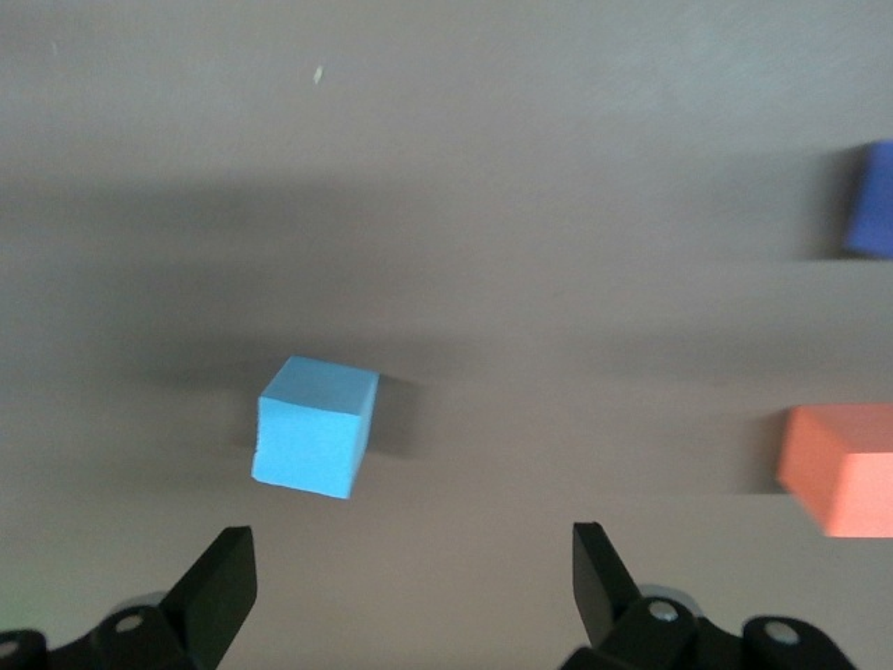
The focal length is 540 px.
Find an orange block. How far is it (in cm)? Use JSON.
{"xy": [835, 466], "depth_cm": 31.9}
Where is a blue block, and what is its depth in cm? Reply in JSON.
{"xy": [314, 408], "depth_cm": 30.9}
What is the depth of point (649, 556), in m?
0.415
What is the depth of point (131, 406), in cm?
39.1
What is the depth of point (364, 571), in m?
0.437
